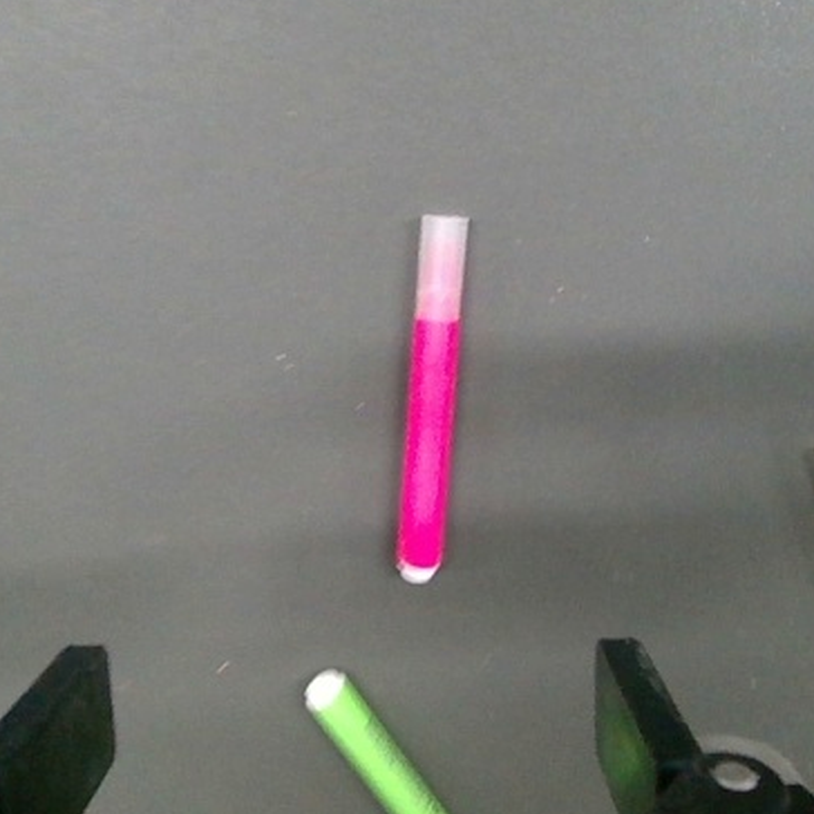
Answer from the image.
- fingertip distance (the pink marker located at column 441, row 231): 17.4 cm
